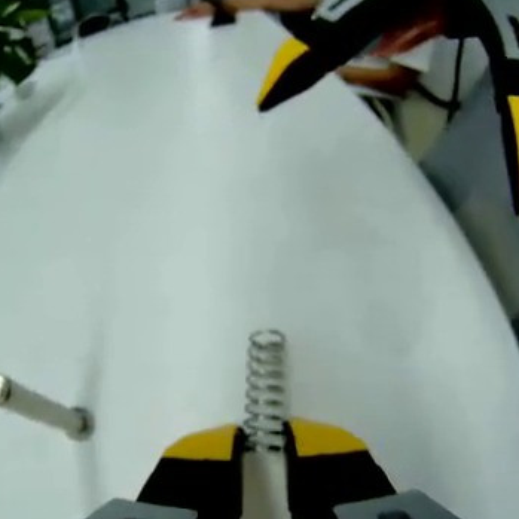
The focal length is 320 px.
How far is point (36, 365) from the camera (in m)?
0.142
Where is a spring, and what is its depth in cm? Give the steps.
Position in the image: (265, 378)
Endpoints: (246, 388), (288, 392)
Size in the image = √((288 − 246)² + (392 − 388)²) = 42 px
Physical size ≈ 1.8 cm
Distance from the camera = focal length × physical size ÷ size in the image = 320 × 1.8 ÷ 42 = 13.7 cm
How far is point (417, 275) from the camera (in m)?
0.155
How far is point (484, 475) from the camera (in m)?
0.092
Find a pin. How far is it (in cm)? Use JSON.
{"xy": [36, 406], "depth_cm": 9.1}
